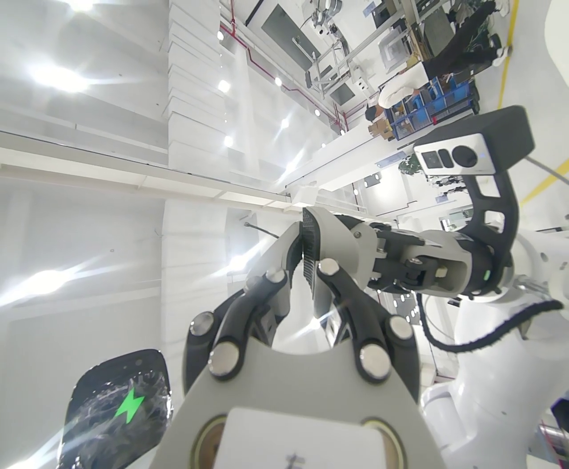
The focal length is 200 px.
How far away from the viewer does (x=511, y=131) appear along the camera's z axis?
0.134 meters

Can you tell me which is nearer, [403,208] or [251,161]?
[251,161]

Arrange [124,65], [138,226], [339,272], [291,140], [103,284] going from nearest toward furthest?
[339,272] → [103,284] → [138,226] → [124,65] → [291,140]

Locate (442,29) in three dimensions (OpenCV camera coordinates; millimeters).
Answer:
(1992, -2688, 2806)

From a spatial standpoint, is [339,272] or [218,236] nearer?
[339,272]

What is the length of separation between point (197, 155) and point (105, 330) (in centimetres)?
241.4

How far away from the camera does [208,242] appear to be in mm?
2983

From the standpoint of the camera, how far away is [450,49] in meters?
2.019

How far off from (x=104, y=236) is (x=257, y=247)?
2322 millimetres

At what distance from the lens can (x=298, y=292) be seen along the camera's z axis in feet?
15.971

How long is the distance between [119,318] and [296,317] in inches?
123.87

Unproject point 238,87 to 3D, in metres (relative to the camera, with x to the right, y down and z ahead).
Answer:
(-1.537, -3.220, 4.813)

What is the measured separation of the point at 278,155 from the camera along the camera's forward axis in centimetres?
541.9

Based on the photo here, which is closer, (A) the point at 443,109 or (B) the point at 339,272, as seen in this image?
(B) the point at 339,272

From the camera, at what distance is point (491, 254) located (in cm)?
18.1

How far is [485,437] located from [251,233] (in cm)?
412.0

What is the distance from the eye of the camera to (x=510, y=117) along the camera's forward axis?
0.132 metres

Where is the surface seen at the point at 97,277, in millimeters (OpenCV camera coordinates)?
(-2399, 682, 2332)

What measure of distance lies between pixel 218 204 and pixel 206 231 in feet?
1.453

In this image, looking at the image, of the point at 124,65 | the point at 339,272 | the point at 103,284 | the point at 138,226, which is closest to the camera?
the point at 339,272

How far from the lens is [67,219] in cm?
235.4

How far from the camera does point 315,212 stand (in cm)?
12.7

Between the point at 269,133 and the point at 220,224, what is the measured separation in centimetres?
336.9
